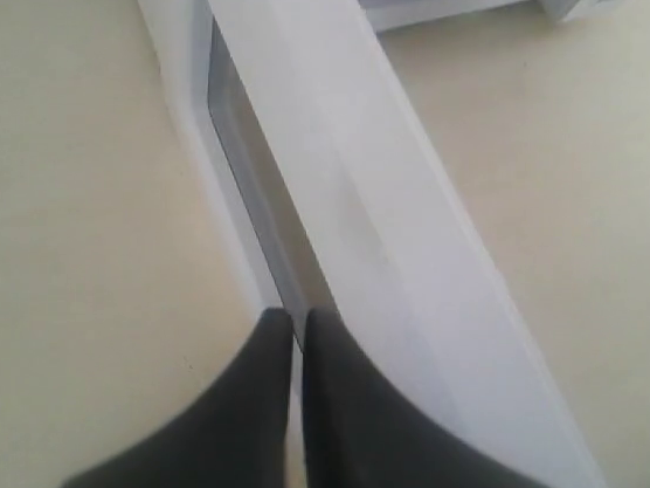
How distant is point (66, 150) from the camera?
40.5 centimetres

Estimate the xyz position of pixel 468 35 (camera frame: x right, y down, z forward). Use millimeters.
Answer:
(130, -190, 525)

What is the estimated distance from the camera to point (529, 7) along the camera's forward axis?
0.552 m

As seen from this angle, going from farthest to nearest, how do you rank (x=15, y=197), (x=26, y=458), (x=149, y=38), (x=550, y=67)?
(x=550, y=67), (x=149, y=38), (x=15, y=197), (x=26, y=458)

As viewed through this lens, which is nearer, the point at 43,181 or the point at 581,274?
the point at 43,181

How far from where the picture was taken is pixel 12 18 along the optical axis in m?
0.433

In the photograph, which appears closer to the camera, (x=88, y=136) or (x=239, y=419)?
(x=239, y=419)

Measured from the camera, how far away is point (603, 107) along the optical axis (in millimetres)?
530

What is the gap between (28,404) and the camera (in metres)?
0.346

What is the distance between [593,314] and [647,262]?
7.2 centimetres

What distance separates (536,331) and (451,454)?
39.6 cm

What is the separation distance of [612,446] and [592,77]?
322 millimetres

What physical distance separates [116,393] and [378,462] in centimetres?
33.0

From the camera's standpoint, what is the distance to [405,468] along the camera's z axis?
63mm

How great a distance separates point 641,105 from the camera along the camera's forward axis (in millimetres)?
540

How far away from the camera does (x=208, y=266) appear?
39.6 centimetres

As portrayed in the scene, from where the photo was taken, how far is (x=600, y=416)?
424 mm

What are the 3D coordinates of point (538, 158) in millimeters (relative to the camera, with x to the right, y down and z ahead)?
(180, -72, 492)

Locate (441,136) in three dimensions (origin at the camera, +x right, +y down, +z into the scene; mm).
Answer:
(97, -90, 480)

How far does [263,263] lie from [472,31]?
0.324m

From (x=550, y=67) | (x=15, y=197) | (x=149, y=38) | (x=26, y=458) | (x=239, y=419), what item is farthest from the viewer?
(x=550, y=67)

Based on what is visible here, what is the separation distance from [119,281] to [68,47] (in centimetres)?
19.3

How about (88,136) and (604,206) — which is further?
(604,206)
